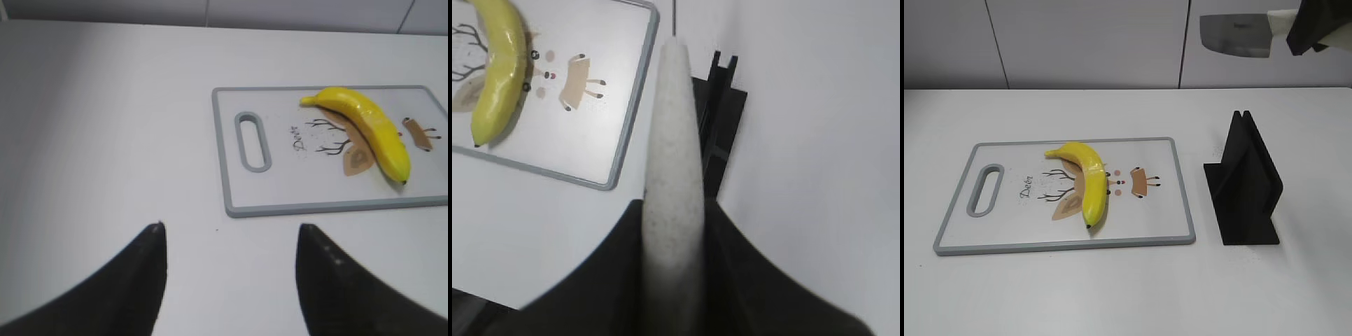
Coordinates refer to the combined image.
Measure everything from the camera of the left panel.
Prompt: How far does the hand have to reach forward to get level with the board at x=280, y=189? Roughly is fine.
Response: 0.28 m

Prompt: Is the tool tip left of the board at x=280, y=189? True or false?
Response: true

